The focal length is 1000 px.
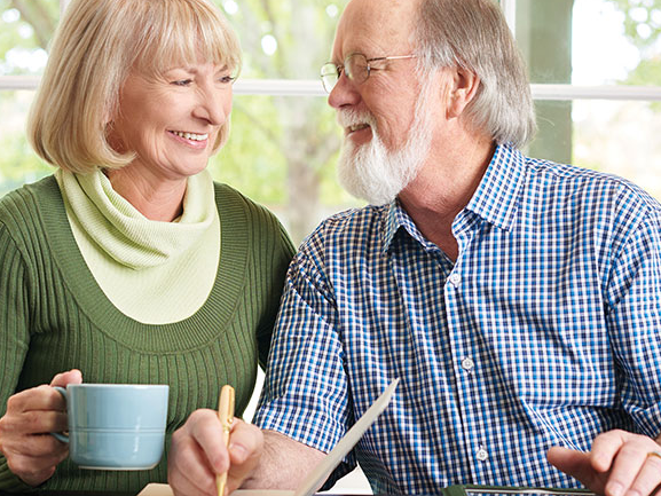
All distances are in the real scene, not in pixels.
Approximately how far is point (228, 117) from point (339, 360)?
52 centimetres

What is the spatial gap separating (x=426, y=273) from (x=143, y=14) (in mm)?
678

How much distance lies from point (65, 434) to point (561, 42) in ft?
5.98

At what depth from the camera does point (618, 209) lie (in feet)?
5.44

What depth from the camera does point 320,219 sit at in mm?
2747

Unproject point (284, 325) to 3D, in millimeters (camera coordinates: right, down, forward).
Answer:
(-81, 137, 1754)

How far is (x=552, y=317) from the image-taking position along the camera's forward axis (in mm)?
1655

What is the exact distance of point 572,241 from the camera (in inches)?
65.7

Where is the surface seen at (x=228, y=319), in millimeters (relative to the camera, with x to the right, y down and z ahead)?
(-186, 129, 1810)

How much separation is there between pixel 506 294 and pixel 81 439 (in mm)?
797

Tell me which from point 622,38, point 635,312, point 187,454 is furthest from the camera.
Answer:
point 622,38

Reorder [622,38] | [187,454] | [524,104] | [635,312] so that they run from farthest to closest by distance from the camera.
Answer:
[622,38], [524,104], [635,312], [187,454]

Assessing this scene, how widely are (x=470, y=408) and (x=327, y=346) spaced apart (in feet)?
0.86

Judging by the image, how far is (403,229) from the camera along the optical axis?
70.1 inches

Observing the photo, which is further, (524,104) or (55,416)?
(524,104)

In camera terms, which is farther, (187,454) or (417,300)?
(417,300)

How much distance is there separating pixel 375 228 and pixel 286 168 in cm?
95

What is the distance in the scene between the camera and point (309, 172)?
108 inches

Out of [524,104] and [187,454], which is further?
[524,104]

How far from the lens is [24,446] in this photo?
131 cm

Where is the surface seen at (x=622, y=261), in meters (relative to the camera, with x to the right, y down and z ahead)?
(0.47, 0.02, 1.62)

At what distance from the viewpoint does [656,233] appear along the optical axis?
5.36ft

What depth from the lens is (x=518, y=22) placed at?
260 cm
